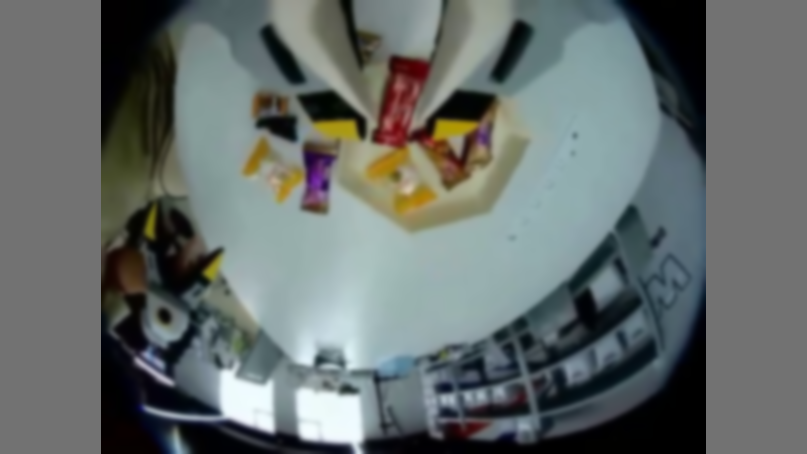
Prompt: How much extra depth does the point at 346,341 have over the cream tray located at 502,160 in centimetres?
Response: around 46 centimetres

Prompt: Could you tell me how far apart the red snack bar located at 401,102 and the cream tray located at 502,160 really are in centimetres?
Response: around 14 centimetres

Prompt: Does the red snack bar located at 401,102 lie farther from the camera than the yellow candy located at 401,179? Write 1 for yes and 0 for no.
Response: 0

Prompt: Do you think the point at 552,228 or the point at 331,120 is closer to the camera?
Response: the point at 331,120

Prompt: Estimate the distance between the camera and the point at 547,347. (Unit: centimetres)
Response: around 160 centimetres

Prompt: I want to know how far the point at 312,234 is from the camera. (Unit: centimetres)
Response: around 27 centimetres

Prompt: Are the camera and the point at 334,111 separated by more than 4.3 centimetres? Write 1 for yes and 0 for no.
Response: 1

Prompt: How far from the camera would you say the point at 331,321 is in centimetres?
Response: around 50 centimetres

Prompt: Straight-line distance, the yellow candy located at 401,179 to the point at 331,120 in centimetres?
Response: around 13 centimetres

